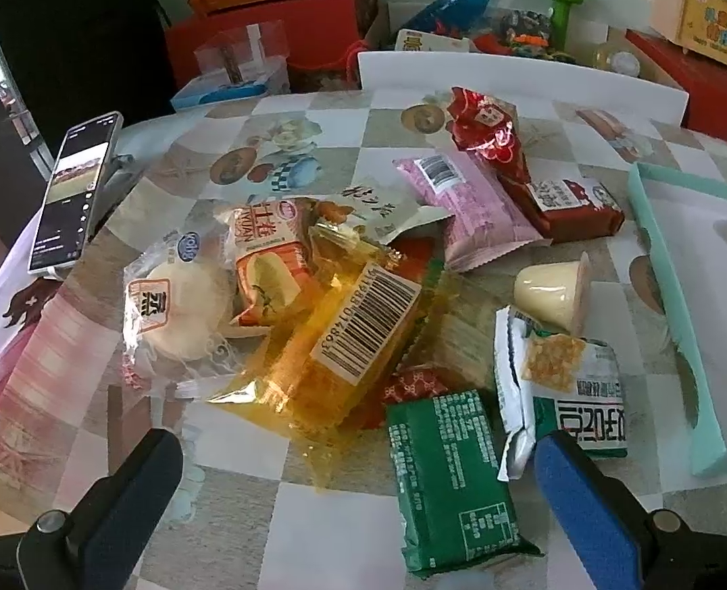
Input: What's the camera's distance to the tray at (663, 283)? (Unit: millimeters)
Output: The tray at (663, 283) sits about 209 mm away.
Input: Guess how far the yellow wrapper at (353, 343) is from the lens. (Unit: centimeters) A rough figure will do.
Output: 16 cm or so.
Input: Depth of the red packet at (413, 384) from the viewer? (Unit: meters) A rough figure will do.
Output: Looks like 0.18 m.
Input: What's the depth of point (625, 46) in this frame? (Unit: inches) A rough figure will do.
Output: It's 19 in away.
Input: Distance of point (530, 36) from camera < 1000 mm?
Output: Yes.
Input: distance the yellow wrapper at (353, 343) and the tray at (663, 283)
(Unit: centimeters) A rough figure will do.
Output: About 20 cm apart.
